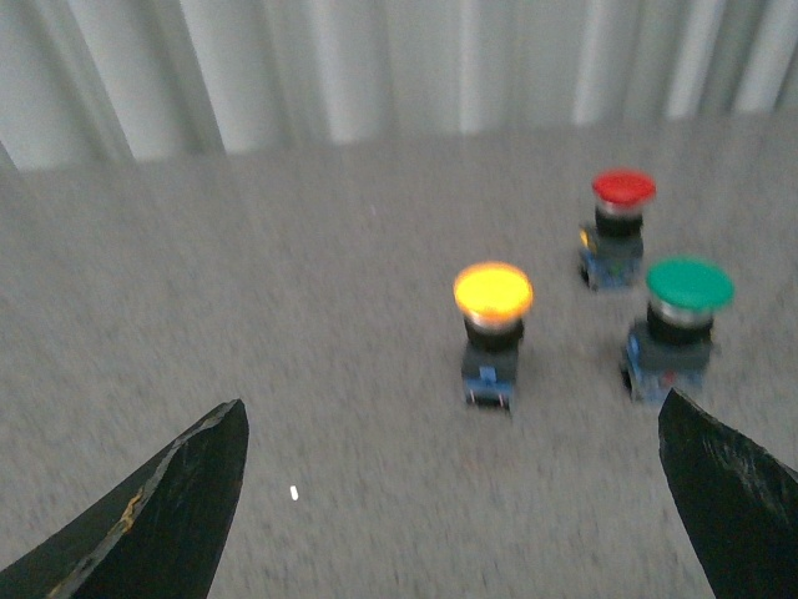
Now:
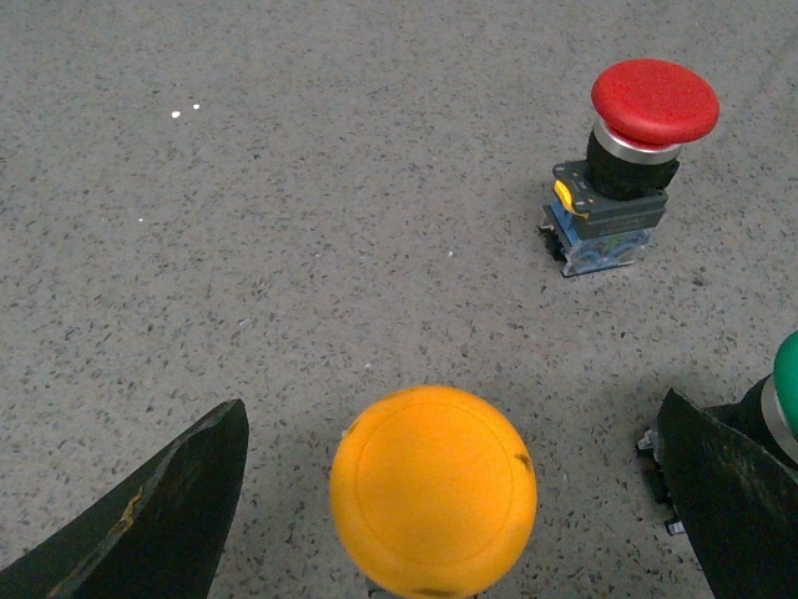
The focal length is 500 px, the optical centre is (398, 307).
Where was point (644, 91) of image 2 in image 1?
[615, 183]
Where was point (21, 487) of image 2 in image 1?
[298, 347]
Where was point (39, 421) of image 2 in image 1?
[305, 325]
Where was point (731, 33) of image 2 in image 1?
[733, 177]
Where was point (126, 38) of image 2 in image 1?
[348, 175]
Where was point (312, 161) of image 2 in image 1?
[448, 233]
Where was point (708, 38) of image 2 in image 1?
[716, 179]
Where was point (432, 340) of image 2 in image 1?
hidden
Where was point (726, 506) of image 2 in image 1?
on the gripper
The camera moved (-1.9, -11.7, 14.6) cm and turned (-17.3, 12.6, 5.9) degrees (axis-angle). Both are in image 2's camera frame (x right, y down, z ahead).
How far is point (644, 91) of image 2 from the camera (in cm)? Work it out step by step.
Same point in image 1: (615, 183)
Lens distortion: small
With the camera's turn undone = (615, 183) rotated by (17.3, -12.6, -5.9) degrees = (491, 1)
Shift in x = 491 - 644 = -153 px
Pixels from centre = 491 - 398 = 93 px
Depth = (focal length * move right - pixels from centre * move ahead) / shift = (500 * (-1.9) - 93 * 14.6) / (-153) = (-950 - 1357.8) / (-153) = -2307.8 / (-153) = 15.1 cm
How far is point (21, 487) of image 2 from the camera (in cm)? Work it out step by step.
Same point in image 1: (298, 347)
Lens distortion: small
With the camera's turn undone = (298, 347) rotated by (17.3, -12.6, -5.9) degrees = (169, 208)
Shift in y = 208 - 487 = -279 px
Pixels from centre = 208 - 307 = -99 px
Depth = (focal length * move down - pixels from centre * move ahead) / shift = (500 * (-11.7) - (-99) * 14.6) / (-279) = (-5850 - (-1445.4)) / (-279) = -4404.6 / (-279) = 15.8 cm
